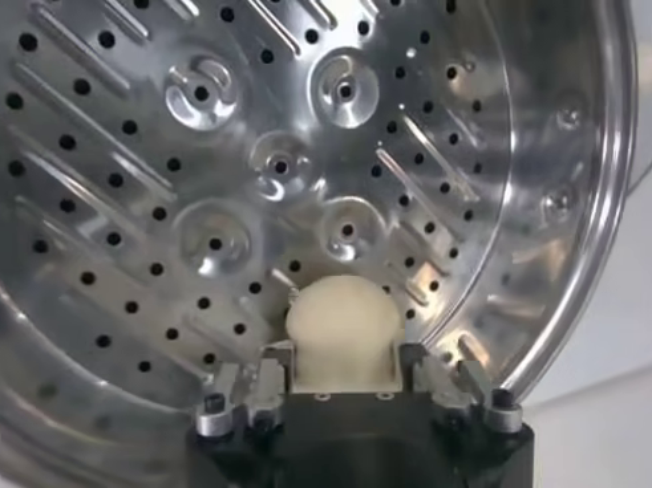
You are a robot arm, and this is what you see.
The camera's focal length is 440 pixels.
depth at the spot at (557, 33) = 20.7cm
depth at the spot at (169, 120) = 20.1cm
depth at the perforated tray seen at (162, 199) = 20.9cm
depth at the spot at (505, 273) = 24.9cm
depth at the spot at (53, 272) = 20.0cm
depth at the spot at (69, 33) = 18.1cm
